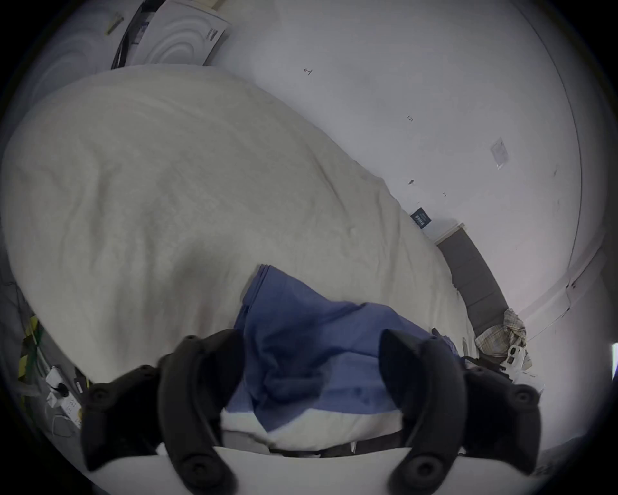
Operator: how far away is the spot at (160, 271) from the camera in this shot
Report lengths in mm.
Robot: About 120 mm.
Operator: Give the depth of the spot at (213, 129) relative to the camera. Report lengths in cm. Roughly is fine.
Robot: Roughly 27 cm from the viewpoint.
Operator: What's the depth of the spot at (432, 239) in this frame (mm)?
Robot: 1384 mm or so.
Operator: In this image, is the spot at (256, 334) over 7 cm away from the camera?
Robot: yes
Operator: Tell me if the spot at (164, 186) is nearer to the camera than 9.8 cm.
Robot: no
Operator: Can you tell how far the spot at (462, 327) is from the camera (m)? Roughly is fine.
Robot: It's 0.67 m away.
